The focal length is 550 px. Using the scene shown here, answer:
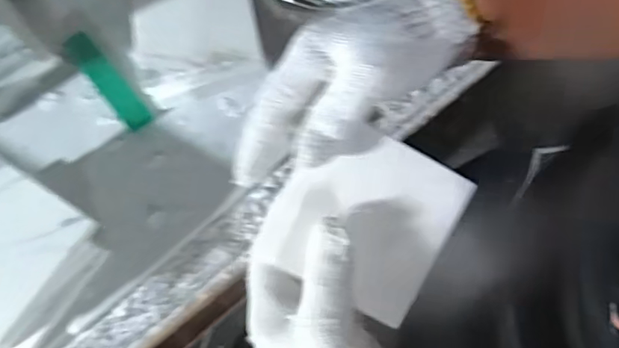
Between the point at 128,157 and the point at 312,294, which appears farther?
the point at 128,157

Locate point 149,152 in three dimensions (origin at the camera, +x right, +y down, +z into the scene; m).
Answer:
(-0.135, -0.018, 0.466)

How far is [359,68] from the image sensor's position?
0.301 m

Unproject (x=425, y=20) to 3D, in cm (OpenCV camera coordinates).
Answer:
(6.6, -8.7, 31.5)

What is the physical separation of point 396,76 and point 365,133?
39mm

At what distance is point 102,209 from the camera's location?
0.449 meters

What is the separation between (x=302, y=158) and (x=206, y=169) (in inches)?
6.96

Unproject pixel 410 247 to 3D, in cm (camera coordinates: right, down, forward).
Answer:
(6.1, 4.5, 33.6)

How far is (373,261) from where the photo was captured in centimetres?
33.6

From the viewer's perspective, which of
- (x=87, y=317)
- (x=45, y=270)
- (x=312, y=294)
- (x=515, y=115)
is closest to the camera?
(x=312, y=294)

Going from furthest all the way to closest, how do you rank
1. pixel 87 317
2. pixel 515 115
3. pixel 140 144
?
pixel 515 115 → pixel 140 144 → pixel 87 317

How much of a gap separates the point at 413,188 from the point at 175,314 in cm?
22.2

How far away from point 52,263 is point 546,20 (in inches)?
14.13

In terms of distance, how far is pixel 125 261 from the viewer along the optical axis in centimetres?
43.7

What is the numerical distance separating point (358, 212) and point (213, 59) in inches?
7.64

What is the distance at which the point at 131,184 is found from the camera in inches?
18.05

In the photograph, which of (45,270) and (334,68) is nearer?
(334,68)

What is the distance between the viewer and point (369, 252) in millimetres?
336

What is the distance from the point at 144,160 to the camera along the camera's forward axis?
465 mm

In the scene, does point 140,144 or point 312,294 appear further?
point 140,144

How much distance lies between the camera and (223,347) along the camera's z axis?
1.184m

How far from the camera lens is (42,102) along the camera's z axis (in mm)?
487

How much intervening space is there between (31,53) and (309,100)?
0.888 ft
